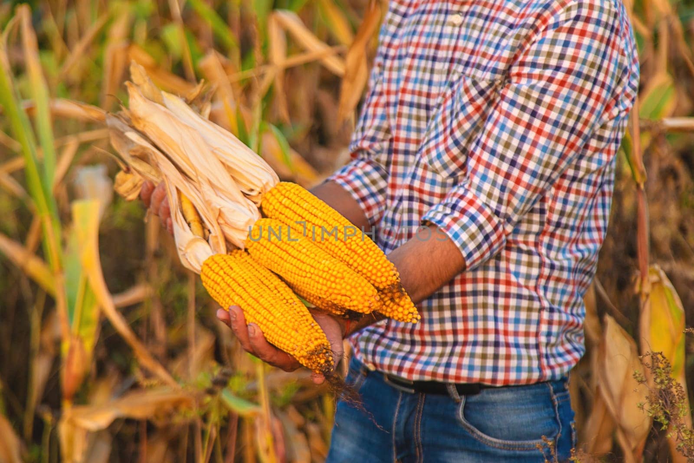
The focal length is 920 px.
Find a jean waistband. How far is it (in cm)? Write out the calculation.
Pixel: (443, 386)
Opposite edges: (359, 372), (565, 386)
Size in the image = √((565 − 359)² + (386 − 372)²) = 206 px
Actual size ≈ 31.7 cm
Distance from the camera = focal length × actual size / size in the image = 920 × 31.7 / 206 = 141.6 cm
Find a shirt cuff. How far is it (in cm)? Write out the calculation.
Pixel: (468, 225)
Opposite edges: (443, 200), (495, 253)
Size in the image = √((495 − 443)² + (253 − 200)²) = 74 px
Actual size ≈ 10.3 cm
Distance from the camera = focal length × actual size / size in the image = 920 × 10.3 / 74 = 128.1 cm
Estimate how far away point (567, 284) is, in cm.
140.5
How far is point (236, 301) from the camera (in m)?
1.239
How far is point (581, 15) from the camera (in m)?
1.257
